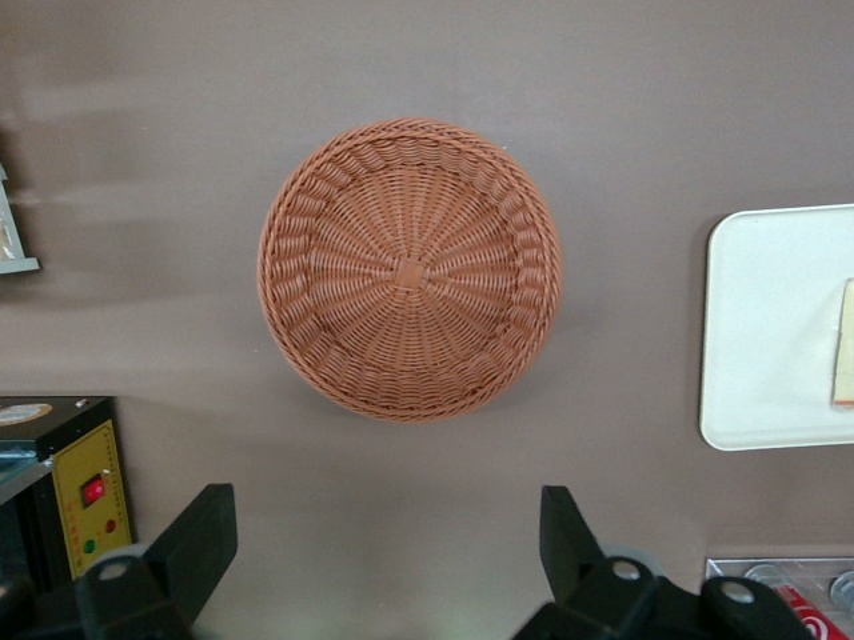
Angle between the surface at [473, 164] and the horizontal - 63°
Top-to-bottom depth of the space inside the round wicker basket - 1.8 in
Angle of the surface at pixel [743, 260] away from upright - 89°
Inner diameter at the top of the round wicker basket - 10.8 in
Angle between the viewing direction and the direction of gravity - 12°
